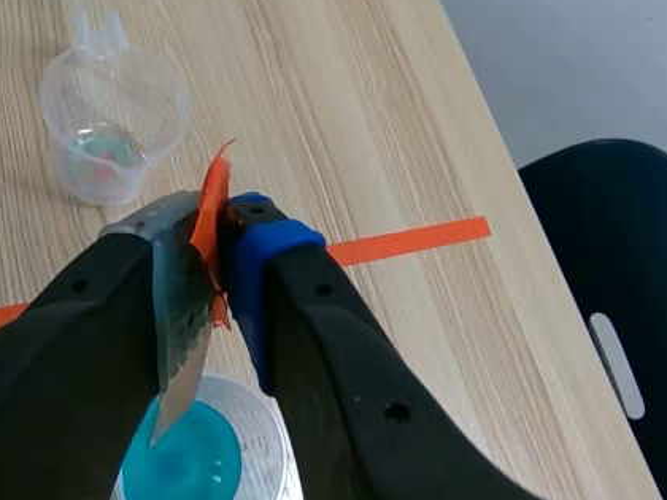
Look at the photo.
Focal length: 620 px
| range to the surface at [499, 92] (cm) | 116.1 |
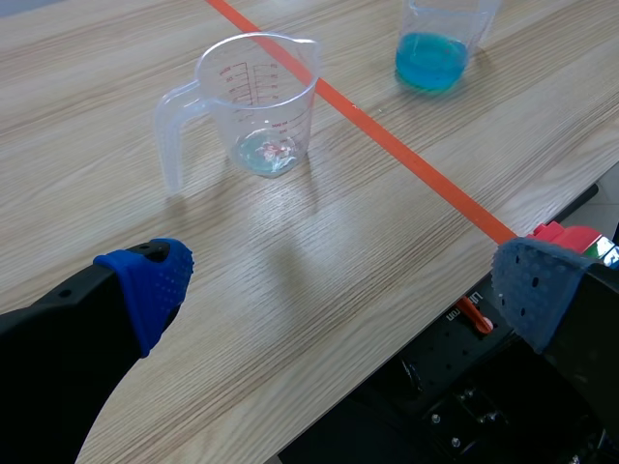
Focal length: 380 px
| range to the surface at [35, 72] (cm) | 41.6 |
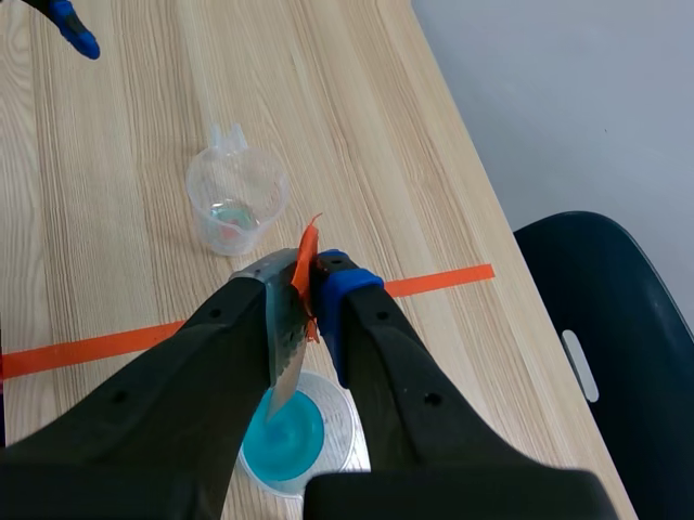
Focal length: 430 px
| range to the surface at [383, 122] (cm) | 61.0 |
